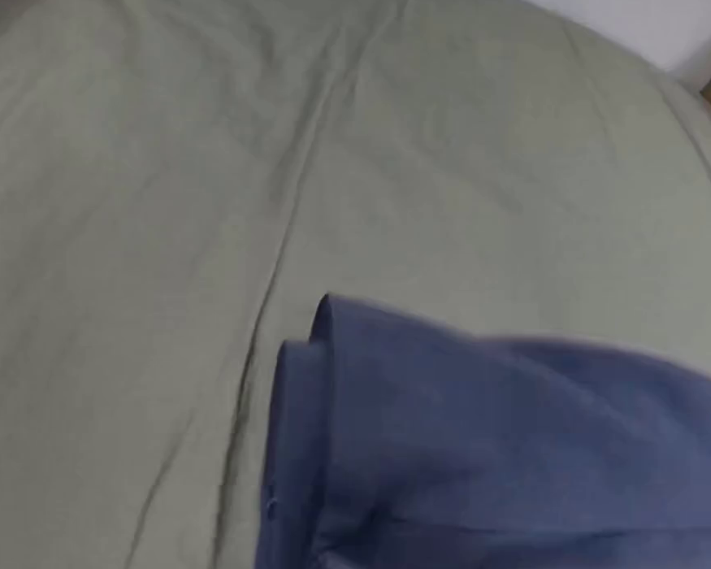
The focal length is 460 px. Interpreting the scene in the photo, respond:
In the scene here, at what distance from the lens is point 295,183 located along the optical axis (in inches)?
10.94

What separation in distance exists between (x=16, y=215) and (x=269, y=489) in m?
0.21

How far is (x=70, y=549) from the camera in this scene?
13.5 cm

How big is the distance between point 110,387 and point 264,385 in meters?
0.07

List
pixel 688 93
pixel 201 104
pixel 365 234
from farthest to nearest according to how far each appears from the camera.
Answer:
pixel 688 93, pixel 201 104, pixel 365 234

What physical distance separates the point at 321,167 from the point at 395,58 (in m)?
0.20

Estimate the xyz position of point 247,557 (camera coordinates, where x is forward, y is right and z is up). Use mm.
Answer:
(148, -43, -99)

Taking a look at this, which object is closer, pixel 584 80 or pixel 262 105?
pixel 262 105

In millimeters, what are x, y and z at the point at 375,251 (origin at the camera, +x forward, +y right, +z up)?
(258, 11, 18)

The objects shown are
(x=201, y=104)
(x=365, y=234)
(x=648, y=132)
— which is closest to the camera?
(x=365, y=234)

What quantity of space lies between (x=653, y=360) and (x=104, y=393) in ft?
1.02

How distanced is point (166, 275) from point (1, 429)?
4.19 inches

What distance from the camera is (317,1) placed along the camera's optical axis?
0.49 metres

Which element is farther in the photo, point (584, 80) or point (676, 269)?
point (584, 80)

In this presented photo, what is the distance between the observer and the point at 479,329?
24.1 cm

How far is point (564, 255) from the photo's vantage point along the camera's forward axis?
30.1 cm

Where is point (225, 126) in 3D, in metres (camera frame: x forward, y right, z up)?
(0.301, -0.088, 0.109)

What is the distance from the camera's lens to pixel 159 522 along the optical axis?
0.15 metres

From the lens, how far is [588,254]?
31.1cm

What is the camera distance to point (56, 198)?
23.7 centimetres

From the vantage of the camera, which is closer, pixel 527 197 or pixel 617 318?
pixel 617 318

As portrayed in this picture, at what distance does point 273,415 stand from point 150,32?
0.39m

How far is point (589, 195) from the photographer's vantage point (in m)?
0.36
